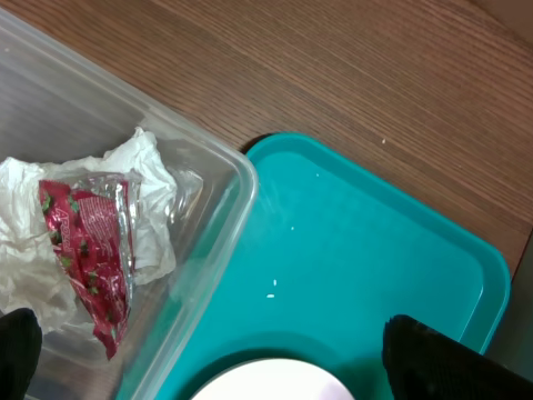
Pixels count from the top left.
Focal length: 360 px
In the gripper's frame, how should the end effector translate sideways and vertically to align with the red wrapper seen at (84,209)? 8.4cm left, 3.7cm down.
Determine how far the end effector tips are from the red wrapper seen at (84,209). Approximately 16.6cm.
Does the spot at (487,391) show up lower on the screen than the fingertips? Yes.
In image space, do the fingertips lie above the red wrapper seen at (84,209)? No.
